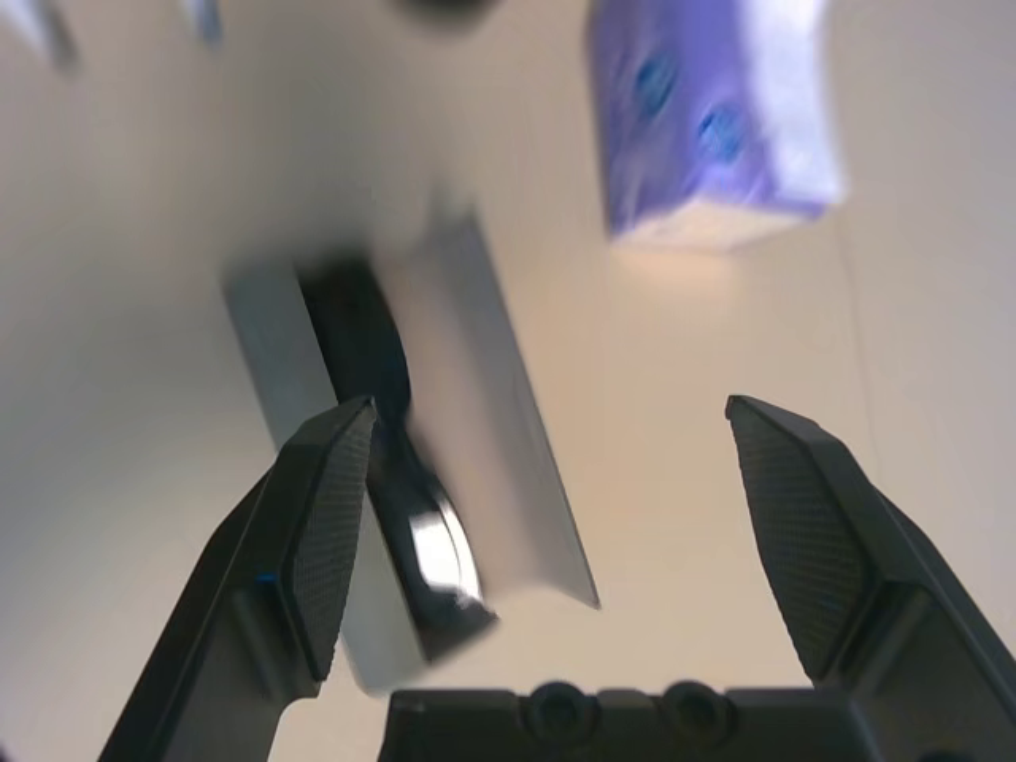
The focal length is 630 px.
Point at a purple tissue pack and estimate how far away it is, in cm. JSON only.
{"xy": [721, 157], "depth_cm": 24.3}
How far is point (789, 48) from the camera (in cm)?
26.1
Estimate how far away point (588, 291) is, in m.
0.287
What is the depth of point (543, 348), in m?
0.272
